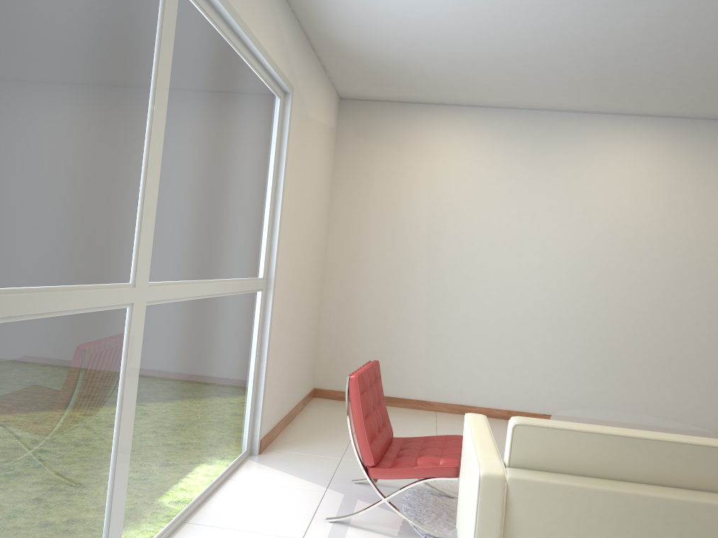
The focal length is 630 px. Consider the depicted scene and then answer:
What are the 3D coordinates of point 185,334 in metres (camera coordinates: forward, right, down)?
(3.19, -0.87, 0.33)

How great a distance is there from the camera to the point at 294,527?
136 inches

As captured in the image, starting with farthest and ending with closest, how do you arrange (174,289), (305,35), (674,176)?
(674,176) > (305,35) > (174,289)

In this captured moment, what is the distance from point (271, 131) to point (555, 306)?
11.8 feet

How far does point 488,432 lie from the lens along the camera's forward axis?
9.30 feet

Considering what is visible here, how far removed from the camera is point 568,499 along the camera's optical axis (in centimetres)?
225

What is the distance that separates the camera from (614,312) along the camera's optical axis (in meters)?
6.36

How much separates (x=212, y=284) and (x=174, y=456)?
0.90 m

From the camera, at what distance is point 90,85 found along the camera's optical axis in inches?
83.0

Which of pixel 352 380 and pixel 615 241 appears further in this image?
pixel 615 241

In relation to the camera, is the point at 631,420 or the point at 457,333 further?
the point at 457,333

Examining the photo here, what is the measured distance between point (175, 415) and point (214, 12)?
2.03m

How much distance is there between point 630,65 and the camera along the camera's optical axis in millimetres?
4917

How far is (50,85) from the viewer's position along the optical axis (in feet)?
6.23

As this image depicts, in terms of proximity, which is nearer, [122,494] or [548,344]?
[122,494]

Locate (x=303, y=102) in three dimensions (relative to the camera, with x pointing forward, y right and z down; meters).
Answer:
(5.00, -0.44, -1.34)

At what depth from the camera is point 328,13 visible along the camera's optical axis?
14.4 ft

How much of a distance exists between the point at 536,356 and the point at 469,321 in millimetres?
742

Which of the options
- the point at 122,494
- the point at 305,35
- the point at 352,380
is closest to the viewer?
the point at 122,494

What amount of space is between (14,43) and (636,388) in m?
6.19

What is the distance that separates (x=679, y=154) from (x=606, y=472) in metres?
4.97

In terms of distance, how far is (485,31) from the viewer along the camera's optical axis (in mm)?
4481

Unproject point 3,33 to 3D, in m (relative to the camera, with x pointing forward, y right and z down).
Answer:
(1.67, -0.96, -0.64)
